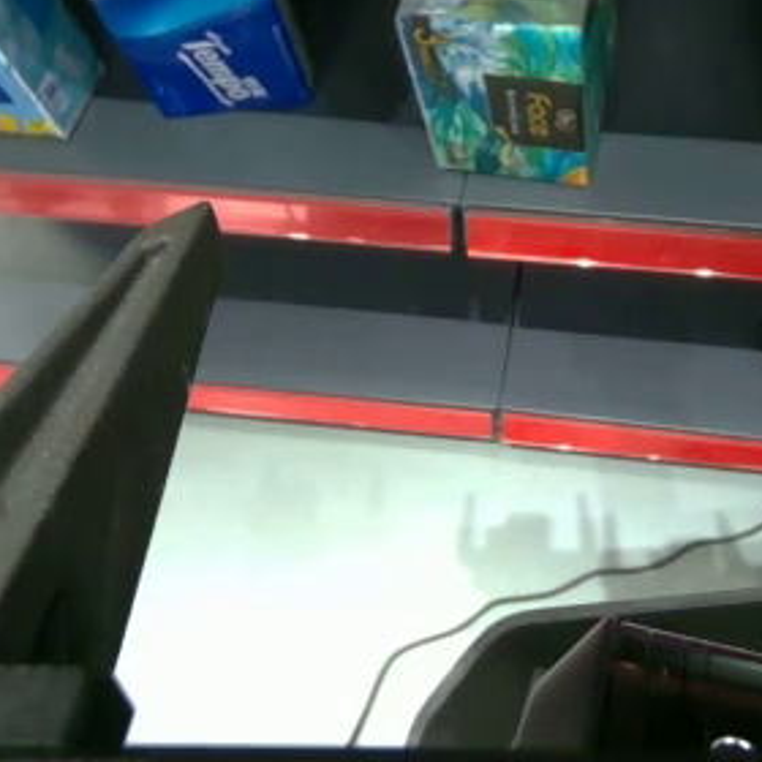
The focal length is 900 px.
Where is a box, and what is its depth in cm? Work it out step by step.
Position in the image: (189, 1)
Opposite edges: (117, 40), (293, 19)
Size in the image = sqrt((293 - 117)**2 + (40 - 19)**2) = 177 px
True size ~ 14.7 cm
Depth = focal length * true size / size in the image = 900 * 14.7 / 177 = 74.7 cm
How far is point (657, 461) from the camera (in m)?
1.122
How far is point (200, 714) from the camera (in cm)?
110.5
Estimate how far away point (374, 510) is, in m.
1.167
